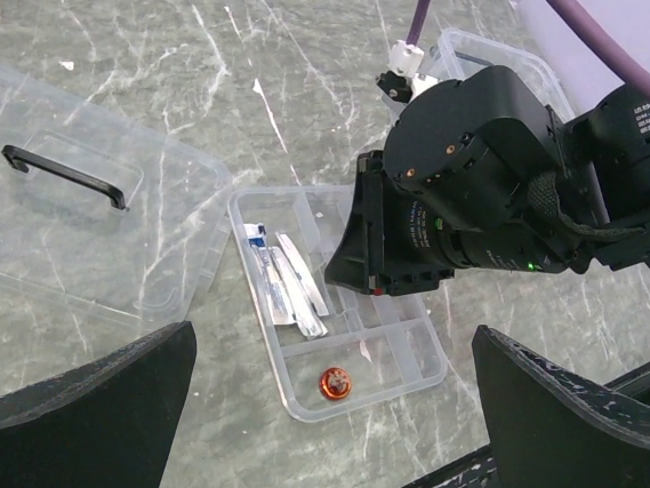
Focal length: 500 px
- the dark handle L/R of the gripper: left
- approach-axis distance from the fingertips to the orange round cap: 10.7 centimetres
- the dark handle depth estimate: 34.6 centimetres
